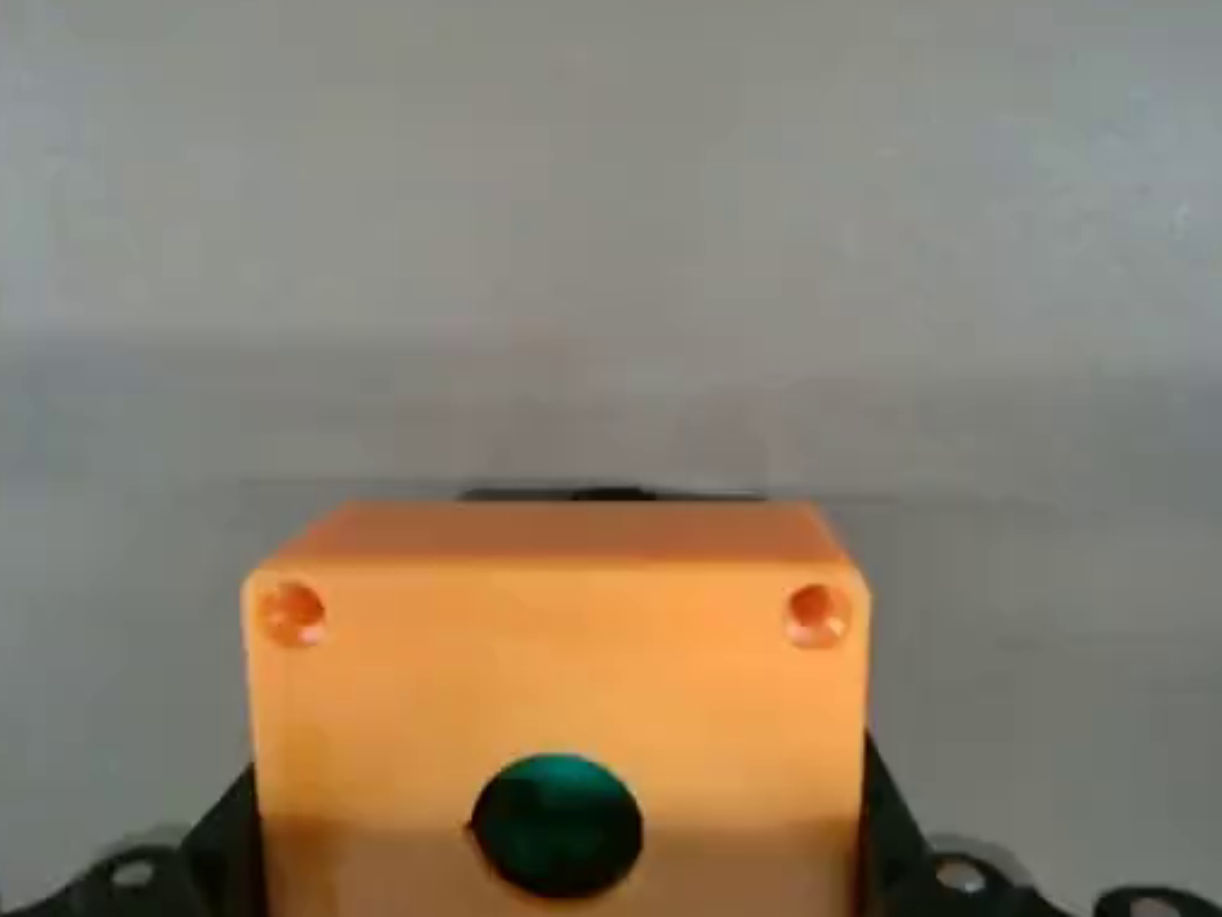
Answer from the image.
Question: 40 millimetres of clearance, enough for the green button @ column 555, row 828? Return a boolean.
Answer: True

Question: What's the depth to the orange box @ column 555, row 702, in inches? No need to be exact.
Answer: 5 inches from the camera.

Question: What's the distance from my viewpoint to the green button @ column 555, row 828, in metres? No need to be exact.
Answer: About 0.12 metres from the camera.

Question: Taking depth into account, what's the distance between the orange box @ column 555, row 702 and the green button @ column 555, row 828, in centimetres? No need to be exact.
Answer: It comes to 2 centimetres.

